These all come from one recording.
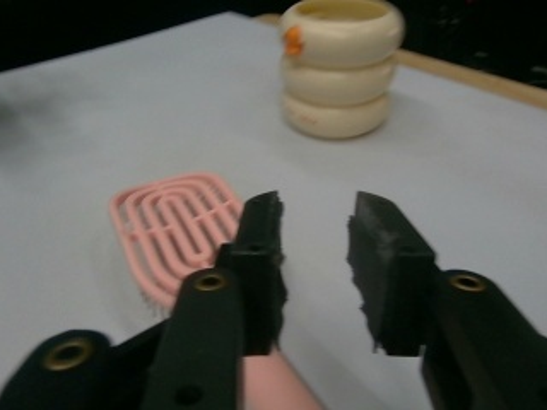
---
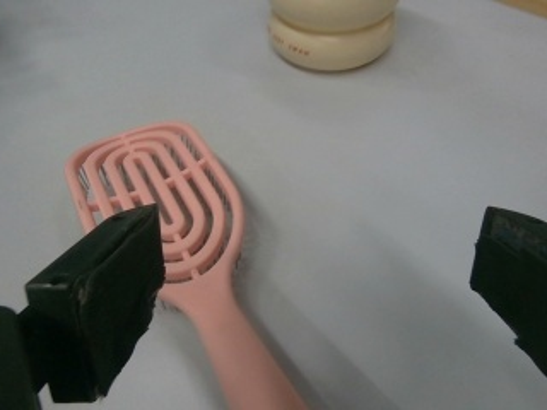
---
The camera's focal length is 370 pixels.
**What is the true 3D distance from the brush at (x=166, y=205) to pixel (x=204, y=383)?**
8.4 cm

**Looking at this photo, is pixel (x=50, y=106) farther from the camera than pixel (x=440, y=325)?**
yes

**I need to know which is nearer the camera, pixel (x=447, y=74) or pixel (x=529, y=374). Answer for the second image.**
pixel (x=529, y=374)

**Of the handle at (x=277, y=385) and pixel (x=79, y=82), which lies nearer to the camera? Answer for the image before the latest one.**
the handle at (x=277, y=385)

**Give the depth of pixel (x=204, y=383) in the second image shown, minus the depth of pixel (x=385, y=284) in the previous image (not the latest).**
9.0 cm

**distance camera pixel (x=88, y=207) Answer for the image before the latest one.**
28.2 cm

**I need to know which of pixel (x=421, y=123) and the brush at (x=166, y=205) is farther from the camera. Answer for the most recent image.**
pixel (x=421, y=123)

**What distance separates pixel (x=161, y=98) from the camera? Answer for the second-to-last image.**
41.4 cm

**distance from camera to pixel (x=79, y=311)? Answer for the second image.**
6.2 cm

